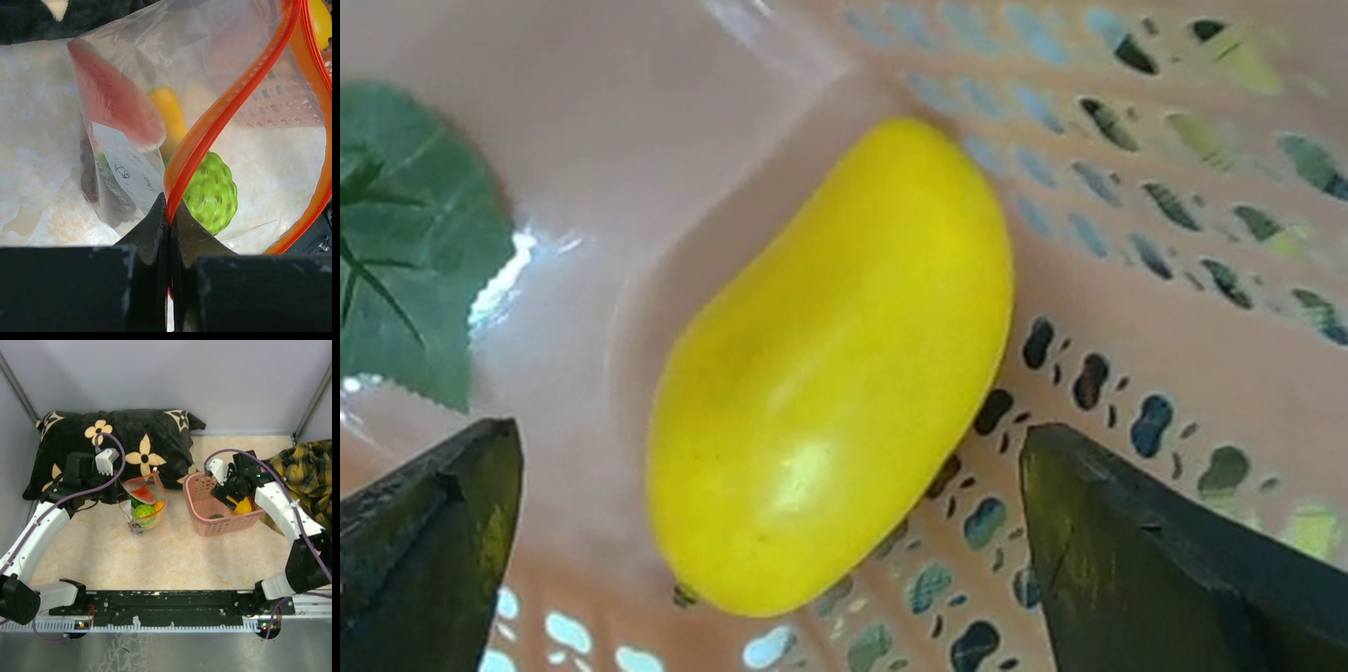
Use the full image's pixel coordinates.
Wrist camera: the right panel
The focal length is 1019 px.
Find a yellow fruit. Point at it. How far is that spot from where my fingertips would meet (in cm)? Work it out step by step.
Where the fingertips would meet: pixel (772, 430), depth ≈ 14.9 cm
Yellow fruit: pixel (830, 361), depth ≈ 22.1 cm
Forward = object depth − fingertip depth = 22.1 − 14.9 = 7.2 cm
Right of the fingertips ≈ 1.1 cm
Down from the fingertips ≈ -0.5 cm
Total distance = √(forward² + right² + down²) = √(7.2² + 1.1² + (-0.5)²) = 7.3 cm
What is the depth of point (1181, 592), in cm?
8.9
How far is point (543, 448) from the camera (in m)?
0.265
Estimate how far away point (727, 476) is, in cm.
21.5
